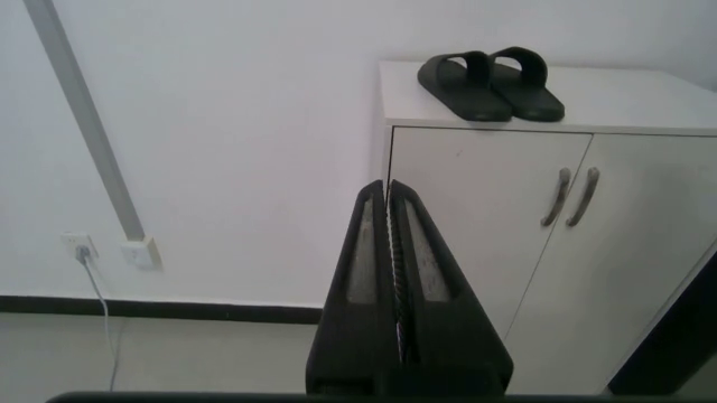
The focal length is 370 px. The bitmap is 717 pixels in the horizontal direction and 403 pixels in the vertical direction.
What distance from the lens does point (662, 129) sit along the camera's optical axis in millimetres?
494

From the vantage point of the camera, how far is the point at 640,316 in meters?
0.712

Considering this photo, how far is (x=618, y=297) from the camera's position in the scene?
680 mm

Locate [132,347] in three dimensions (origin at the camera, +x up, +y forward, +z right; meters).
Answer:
(-0.426, 1.080, -0.663)

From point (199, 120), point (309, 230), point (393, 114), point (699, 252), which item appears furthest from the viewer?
point (309, 230)

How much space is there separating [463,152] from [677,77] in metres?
0.569

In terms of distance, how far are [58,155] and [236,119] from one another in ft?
1.448

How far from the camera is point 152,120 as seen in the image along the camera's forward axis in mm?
800

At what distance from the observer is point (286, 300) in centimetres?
111.7

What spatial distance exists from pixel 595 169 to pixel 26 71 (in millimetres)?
1072

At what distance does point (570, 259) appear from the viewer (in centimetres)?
62.1

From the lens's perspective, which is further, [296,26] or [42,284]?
[42,284]

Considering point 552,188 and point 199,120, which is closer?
point 552,188

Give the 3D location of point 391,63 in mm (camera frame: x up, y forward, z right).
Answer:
(287, 723, 76)

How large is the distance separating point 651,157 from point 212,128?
81.1cm

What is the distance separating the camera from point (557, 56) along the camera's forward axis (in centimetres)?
74.2

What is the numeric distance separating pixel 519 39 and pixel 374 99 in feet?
1.028

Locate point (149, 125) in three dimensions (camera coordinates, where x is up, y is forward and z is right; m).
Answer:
(0.180, 0.806, -0.456)

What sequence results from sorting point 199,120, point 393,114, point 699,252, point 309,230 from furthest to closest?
point 309,230 → point 199,120 → point 699,252 → point 393,114

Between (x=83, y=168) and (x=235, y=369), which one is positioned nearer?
(x=83, y=168)

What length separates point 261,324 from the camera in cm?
115.1

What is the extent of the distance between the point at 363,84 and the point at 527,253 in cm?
45.9

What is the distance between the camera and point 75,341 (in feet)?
3.556
